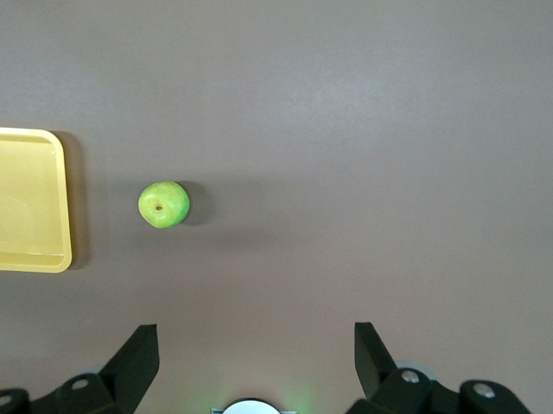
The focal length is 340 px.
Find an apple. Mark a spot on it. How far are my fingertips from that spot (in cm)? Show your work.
Where the fingertips would meet: pixel (256, 330), depth ≈ 16.4 cm
Apple: pixel (164, 202), depth ≈ 54.6 cm
Forward = object depth − fingertip depth = 54.6 − 16.4 = 38.2 cm
Right of the fingertips ≈ -17.6 cm
Down from the fingertips ≈ -7.0 cm
Straight-line distance = √(forward² + right² + down²) = √(38.2² + (-17.6)² + (-7.0)²) = 42.6 cm
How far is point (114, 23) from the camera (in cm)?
55.3
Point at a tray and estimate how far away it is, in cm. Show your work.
Position in the image: (35, 239)
Opposite edges: (35, 129), (35, 271)
Apparent size = 271 − 129 = 142 px
Real size ≈ 26.1 cm
Depth = focal length × real size / apparent size = 340 × 26.1 / 142 = 62.5 cm
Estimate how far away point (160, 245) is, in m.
0.636
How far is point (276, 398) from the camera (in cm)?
70.2
